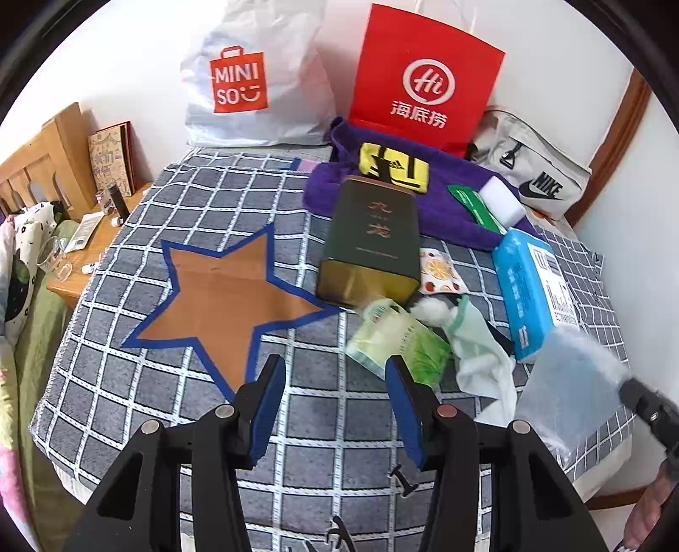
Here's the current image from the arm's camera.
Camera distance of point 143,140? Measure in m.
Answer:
0.46
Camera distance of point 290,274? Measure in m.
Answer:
0.25
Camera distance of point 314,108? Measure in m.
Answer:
0.32
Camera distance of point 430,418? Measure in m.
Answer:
0.07
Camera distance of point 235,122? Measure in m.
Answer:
0.31
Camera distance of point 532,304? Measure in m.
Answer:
0.22
